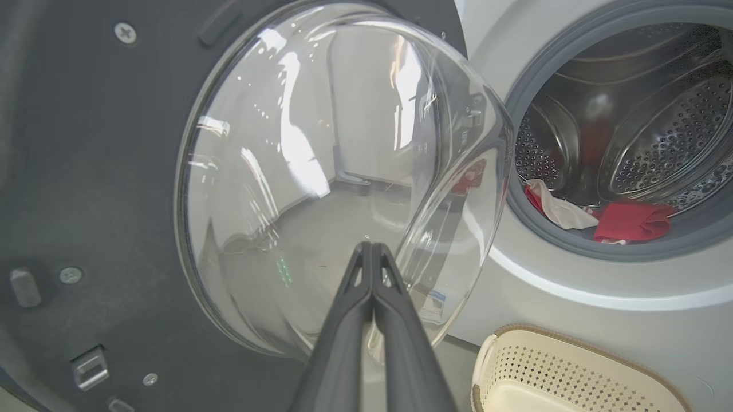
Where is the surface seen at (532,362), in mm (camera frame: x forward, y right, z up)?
(499, 300, -264)

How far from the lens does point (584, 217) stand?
43.2cm

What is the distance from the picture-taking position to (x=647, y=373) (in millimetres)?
404

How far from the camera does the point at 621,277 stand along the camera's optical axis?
0.400 metres

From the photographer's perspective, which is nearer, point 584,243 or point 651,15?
point 651,15

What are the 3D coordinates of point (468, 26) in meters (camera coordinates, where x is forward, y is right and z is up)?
(0.344, 0.127, 0.240)

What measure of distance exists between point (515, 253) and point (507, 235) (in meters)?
0.034

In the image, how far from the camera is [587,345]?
0.456 m

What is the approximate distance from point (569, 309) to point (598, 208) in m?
0.169

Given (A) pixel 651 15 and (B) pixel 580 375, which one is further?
(B) pixel 580 375

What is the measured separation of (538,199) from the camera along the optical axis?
447 mm

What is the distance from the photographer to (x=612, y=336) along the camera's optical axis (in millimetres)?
426

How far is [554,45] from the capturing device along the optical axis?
0.328 meters

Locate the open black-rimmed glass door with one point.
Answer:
(298, 172)

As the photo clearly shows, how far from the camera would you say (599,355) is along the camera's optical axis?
1.439ft

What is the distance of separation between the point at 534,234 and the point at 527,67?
0.249 meters

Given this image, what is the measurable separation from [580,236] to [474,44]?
31.7 cm
